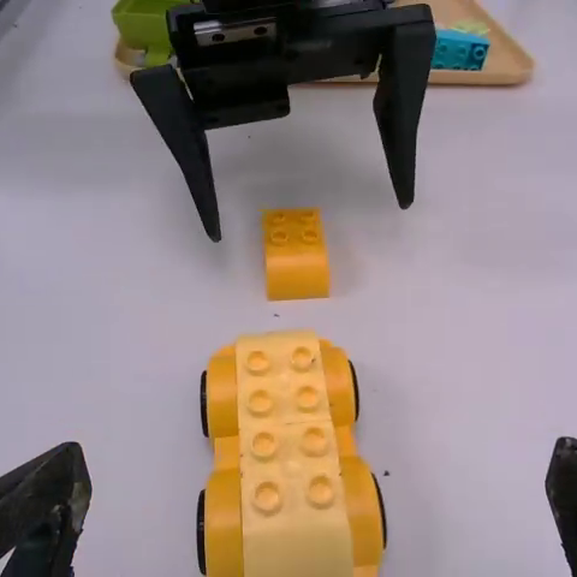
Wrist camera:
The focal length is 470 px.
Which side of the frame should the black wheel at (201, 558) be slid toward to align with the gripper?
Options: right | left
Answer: right
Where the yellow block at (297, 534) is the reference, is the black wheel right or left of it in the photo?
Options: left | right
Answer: left
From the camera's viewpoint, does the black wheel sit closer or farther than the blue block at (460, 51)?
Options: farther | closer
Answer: closer
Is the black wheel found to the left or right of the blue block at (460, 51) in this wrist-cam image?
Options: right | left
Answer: left
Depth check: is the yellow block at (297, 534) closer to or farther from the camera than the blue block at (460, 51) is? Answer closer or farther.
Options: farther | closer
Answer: closer
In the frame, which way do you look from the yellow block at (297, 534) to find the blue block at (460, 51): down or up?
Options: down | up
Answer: up
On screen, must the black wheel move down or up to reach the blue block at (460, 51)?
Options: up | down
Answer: up
